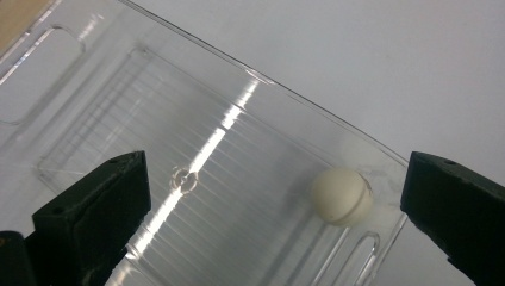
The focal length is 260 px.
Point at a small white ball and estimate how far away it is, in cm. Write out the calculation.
Position in the image: (342, 197)
Edge pixels: (312, 196), (372, 196)
Size in the image = 372 - 312 = 60 px
Actual size ≈ 3.6 cm
Depth = focal length * actual size / size in the image = 260 * 3.6 / 60 = 15.6 cm
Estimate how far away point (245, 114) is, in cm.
22.6
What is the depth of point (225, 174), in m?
0.215
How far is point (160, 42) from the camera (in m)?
0.255
